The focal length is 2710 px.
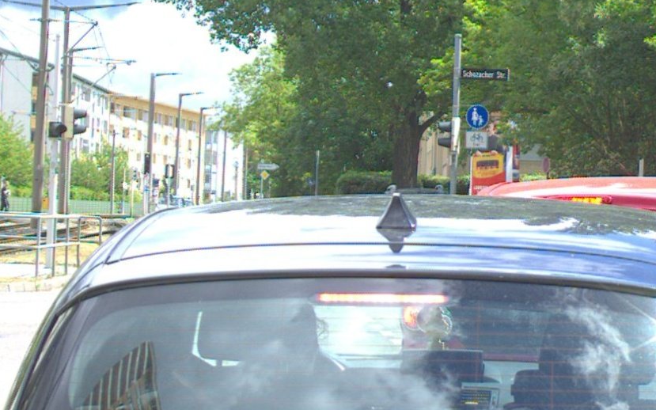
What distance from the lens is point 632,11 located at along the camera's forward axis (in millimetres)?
45167

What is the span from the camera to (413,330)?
4.43 meters

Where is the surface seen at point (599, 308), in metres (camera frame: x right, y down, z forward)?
(0.44, 0.17, 4.38)

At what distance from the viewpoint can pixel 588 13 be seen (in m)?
48.2

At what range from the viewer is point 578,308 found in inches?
172

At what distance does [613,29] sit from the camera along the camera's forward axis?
48.1 m

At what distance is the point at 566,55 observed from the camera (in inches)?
1999

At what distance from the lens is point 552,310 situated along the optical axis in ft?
14.9

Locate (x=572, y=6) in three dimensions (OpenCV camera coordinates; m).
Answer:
(4.69, -3.79, 52.02)

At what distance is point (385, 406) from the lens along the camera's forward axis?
4.71 metres

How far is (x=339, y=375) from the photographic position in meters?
6.16
